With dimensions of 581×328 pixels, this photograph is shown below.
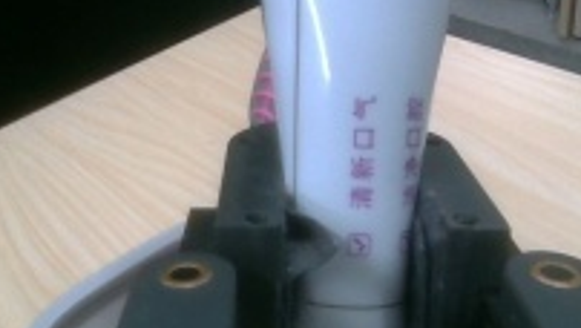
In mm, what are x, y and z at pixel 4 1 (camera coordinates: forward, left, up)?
(533, 251, 142)

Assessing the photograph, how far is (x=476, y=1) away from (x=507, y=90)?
1.617m

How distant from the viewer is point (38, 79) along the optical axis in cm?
57.7

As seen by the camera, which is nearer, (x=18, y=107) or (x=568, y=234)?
(x=568, y=234)

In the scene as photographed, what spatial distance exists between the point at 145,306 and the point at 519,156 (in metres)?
0.330

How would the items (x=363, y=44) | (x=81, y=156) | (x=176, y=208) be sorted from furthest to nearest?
(x=81, y=156)
(x=176, y=208)
(x=363, y=44)

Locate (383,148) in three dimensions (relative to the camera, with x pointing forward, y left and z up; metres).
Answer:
(0.076, -0.011, 0.002)

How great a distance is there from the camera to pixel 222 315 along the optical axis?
0.202 ft

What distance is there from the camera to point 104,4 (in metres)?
0.585

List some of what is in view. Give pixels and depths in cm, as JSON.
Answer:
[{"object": "white toothpaste tube", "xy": [358, 76], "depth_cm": 7.3}]

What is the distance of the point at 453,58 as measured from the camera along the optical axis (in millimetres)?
454

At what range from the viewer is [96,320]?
0.170 m

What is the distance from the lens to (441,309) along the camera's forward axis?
7.6 cm

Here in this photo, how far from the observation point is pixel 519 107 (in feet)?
1.299

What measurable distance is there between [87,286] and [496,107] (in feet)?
0.995

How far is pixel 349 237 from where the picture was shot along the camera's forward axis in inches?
3.11

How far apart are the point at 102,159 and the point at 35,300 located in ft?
0.393

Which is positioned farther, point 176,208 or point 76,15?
point 76,15
